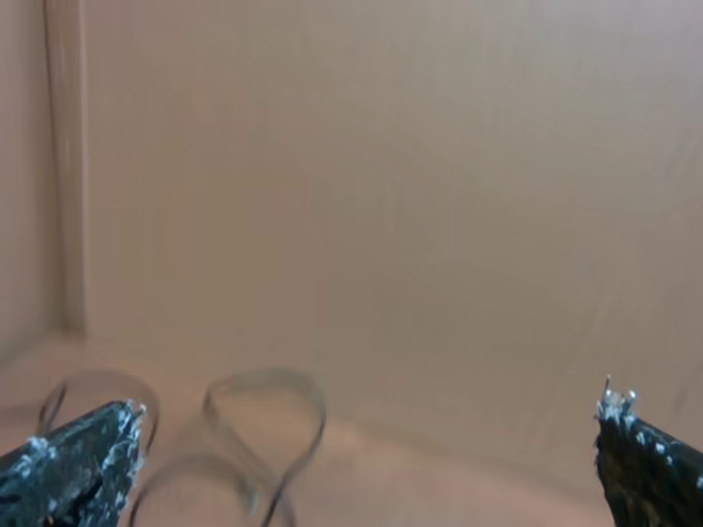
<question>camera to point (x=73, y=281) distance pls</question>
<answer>about 28.4 in</answer>
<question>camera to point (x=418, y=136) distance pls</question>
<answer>about 20.5 in</answer>
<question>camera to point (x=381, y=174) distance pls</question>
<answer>about 21.5 in</answer>
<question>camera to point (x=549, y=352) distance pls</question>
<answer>about 22.7 in</answer>
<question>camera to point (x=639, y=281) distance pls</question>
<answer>about 20.3 in</answer>
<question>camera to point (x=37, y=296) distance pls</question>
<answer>about 28.2 in</answer>
